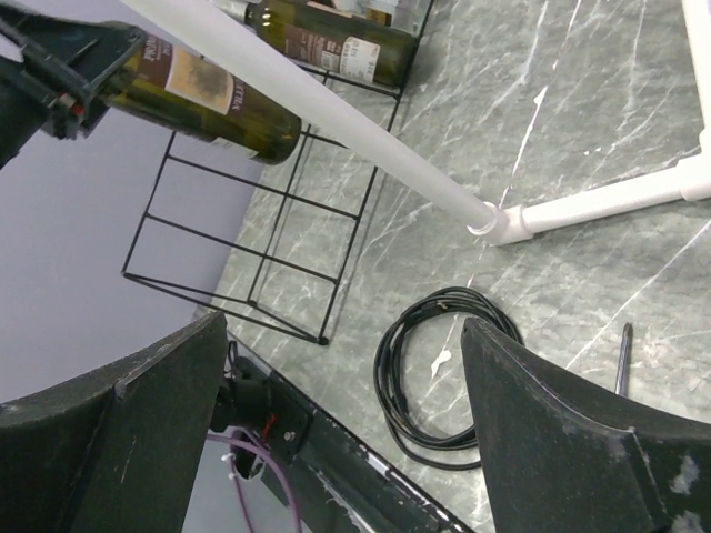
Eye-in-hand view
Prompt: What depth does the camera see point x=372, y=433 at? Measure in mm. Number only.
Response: 537

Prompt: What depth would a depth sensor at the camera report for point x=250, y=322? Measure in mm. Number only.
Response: 765

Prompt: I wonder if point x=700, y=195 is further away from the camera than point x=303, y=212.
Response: No

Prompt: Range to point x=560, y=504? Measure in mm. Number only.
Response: 75

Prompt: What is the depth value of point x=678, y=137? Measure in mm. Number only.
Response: 396

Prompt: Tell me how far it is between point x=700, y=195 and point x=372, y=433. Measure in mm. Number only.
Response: 385

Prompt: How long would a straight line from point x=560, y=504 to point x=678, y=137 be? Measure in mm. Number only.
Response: 425

